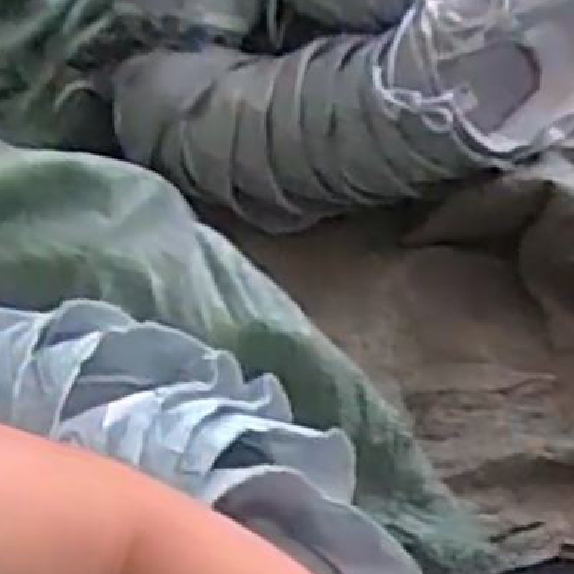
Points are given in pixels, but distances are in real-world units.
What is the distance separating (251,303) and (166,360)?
126mm

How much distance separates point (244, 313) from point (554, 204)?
363 millimetres

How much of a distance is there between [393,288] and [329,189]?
132mm

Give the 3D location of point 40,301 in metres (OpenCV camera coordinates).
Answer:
(-0.176, 0.012, 0.869)

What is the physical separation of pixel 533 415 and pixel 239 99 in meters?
0.438

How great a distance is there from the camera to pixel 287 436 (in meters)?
0.885

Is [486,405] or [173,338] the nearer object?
[173,338]

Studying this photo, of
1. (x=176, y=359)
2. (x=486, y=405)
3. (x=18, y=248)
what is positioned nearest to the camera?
(x=176, y=359)

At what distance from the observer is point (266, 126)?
1242 millimetres

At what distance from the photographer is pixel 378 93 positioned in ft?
3.754

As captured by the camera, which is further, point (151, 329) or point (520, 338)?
point (520, 338)

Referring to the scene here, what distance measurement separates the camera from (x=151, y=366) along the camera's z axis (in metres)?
0.870

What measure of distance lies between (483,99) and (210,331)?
17.69 inches

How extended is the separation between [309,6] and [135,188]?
32.8cm

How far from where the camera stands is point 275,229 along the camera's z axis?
48.42 inches

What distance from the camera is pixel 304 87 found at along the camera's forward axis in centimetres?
120.8

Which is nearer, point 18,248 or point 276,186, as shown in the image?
point 18,248

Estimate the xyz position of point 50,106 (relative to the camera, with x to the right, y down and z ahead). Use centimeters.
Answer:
(-24.3, -18.5, 127.7)

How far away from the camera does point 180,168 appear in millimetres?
1226

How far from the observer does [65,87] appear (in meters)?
1.266

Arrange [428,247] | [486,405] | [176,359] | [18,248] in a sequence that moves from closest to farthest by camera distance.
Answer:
[176,359] < [18,248] < [486,405] < [428,247]

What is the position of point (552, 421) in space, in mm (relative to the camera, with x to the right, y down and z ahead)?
(248, 125, 1085)

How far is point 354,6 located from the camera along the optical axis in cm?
122.7
